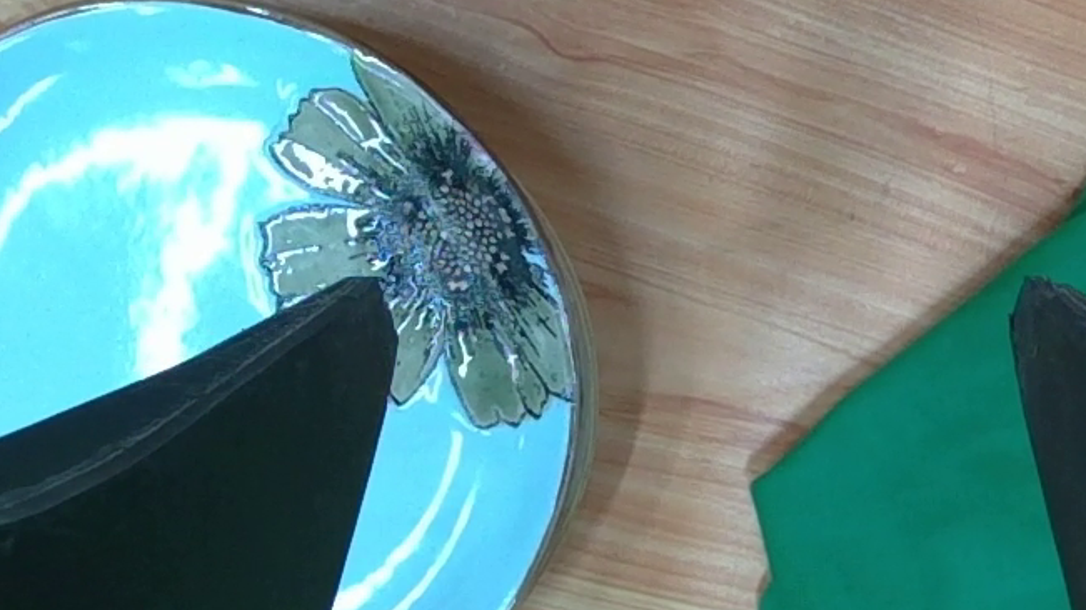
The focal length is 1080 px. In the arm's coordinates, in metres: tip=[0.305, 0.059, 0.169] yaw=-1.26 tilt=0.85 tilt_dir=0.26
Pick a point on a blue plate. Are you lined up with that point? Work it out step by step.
Blue plate: pixel (127, 312)
Spot straight below the gripper: (678, 224)
Gap right in the picture ≈ -0.148 m
Gap up in the picture ≈ -0.021 m
Picture right, in the arm's axes = (cos(yaw), sin(yaw)) = (cos(-1.26), sin(-1.26)) = (0.306, -0.952)
Picture up, in the arm's axes = (-sin(yaw), cos(yaw)) = (0.952, 0.306)
Move = gap right × picture right + gap up × picture up = -0.148 × (0.306, -0.952) + (-0.021) × (0.952, 0.306) = (-0.065, 0.134) m
Goal = tip + move = (0.305, 0.059) + (-0.065, 0.134) = (0.240, 0.193) m
Length of the move = √((-0.065)² + 0.134²) = 0.149 m
Lined up (within 0.02 m)? 0.149 ≥ 0.02, so no
